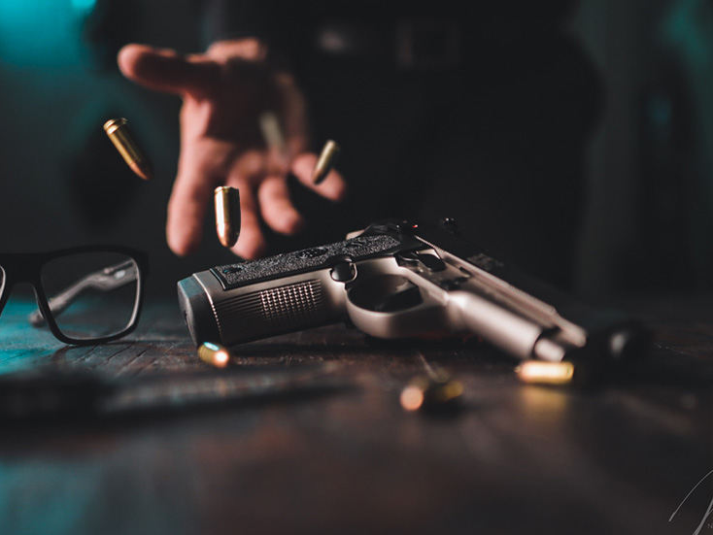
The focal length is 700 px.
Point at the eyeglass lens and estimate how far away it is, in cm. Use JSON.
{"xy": [91, 293], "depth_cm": 36.8}
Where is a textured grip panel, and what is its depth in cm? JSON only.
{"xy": [303, 260], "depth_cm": 31.0}
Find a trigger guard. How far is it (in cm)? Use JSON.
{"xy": [392, 309], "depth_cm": 29.4}
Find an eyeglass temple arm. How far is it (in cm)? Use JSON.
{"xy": [84, 284], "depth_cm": 36.4}
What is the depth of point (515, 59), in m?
0.512
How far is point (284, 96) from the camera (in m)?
0.463
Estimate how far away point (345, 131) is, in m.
0.524
